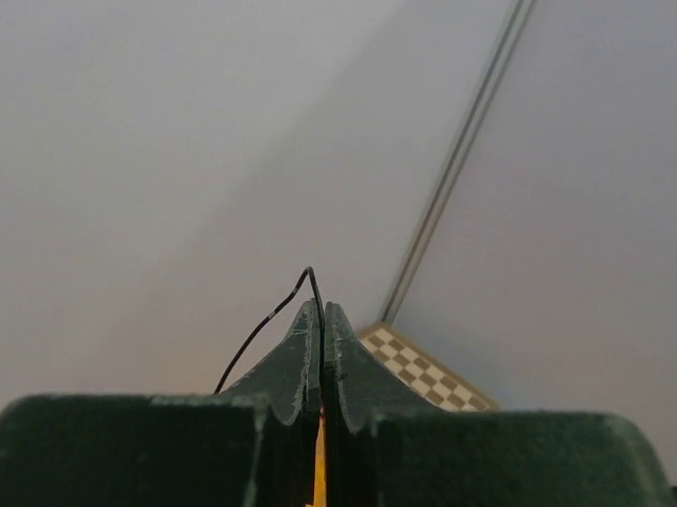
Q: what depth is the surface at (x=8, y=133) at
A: Looks like 27 centimetres.
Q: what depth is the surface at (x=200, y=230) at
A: Looks like 44 centimetres.
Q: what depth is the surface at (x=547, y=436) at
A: Looks like 3 centimetres.
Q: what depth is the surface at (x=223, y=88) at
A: Looks like 38 centimetres.
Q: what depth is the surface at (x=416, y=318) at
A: Looks like 100 centimetres.
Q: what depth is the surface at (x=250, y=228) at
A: Looks like 50 centimetres.
